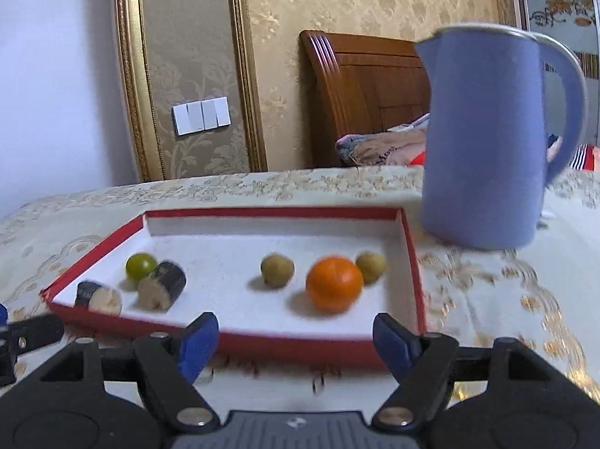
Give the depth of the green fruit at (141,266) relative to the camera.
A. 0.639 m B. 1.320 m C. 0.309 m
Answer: C
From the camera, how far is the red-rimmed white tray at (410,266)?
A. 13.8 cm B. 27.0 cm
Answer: B
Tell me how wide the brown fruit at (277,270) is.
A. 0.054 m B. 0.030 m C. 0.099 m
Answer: B
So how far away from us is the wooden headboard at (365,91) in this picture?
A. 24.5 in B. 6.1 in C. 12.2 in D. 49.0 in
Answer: D
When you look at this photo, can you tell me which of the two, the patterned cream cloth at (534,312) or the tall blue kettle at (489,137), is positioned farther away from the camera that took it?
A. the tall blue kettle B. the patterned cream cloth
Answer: A
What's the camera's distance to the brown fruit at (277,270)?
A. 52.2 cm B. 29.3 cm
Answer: B
